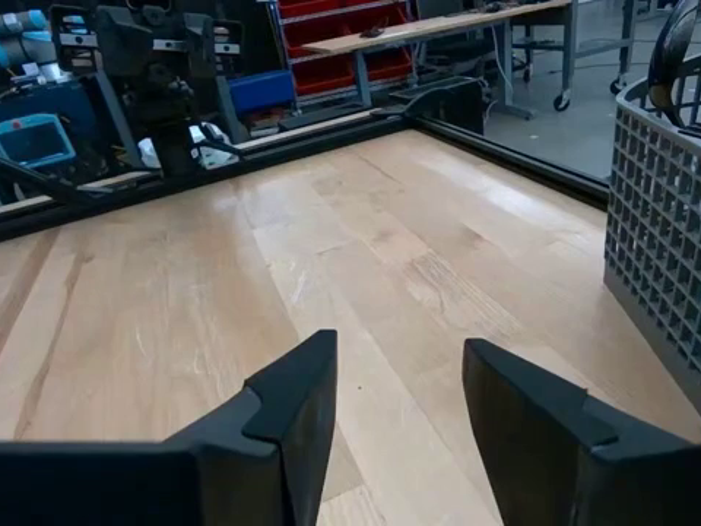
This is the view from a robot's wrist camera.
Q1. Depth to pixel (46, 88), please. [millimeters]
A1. 2302 millimeters

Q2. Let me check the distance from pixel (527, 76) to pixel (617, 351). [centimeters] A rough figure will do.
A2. 451 centimeters

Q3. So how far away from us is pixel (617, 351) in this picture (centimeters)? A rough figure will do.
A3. 28 centimeters

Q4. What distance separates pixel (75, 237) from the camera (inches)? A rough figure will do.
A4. 24 inches

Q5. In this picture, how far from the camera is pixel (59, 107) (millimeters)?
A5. 2347 millimeters

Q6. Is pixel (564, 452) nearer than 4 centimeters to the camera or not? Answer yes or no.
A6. no

